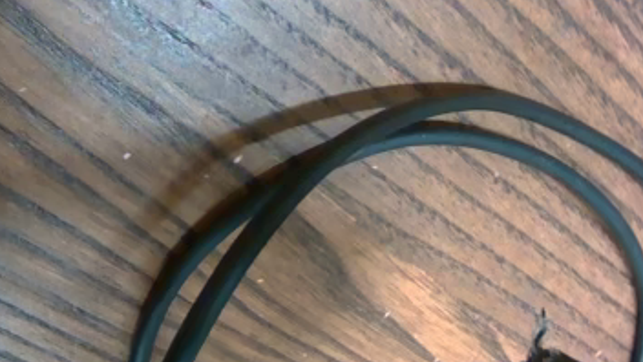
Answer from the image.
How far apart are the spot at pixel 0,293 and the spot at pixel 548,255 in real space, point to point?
The spot at pixel 0,293 and the spot at pixel 548,255 are 12.5 centimetres apart.
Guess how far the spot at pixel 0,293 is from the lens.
The z-distance from the camera to the spot at pixel 0,293 is 9.0 centimetres.
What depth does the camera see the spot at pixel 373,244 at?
The scene depth at the spot at pixel 373,244 is 12.5 centimetres.
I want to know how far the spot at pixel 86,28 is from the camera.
In this image, the depth of the spot at pixel 86,28 is roughly 8.2 centimetres.
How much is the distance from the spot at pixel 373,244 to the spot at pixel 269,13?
The Euclidean distance from the spot at pixel 373,244 to the spot at pixel 269,13 measures 5.3 centimetres.
